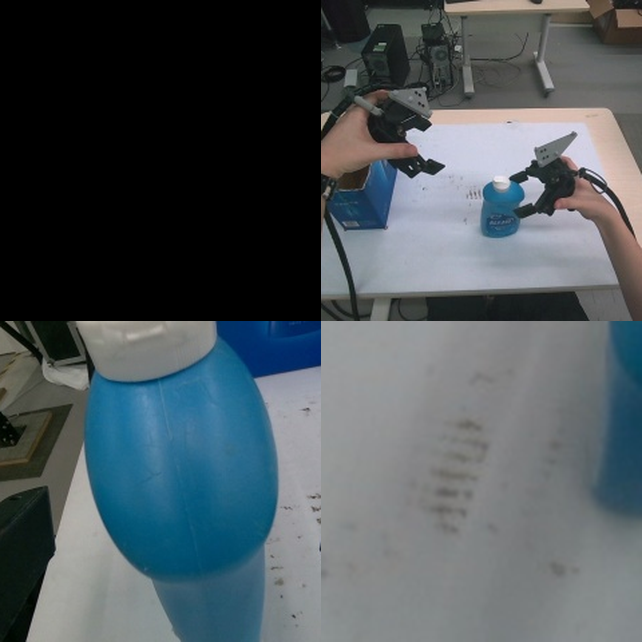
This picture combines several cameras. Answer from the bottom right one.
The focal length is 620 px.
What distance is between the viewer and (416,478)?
14.86 inches

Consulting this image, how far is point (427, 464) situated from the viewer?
1.246ft

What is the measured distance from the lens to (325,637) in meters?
0.353

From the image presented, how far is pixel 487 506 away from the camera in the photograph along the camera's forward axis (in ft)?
1.207

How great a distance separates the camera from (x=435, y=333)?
40.7 cm

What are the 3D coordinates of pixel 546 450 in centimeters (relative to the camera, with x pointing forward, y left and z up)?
(37.5, -3.9, 1.9)

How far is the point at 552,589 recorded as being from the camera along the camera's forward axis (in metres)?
0.350

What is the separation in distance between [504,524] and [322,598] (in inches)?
4.53

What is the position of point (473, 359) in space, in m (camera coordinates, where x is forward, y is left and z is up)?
(0.399, 0.006, 0.079)

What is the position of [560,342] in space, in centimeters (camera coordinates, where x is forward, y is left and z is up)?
(39.7, -5.1, 9.0)

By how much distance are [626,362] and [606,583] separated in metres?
0.164

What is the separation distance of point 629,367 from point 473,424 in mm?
175

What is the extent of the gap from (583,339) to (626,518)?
12.0cm

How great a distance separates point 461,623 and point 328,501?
111 mm

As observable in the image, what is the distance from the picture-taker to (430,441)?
1.260ft

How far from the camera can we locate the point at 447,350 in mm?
402

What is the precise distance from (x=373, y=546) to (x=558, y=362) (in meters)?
0.163

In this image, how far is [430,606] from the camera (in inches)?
13.91
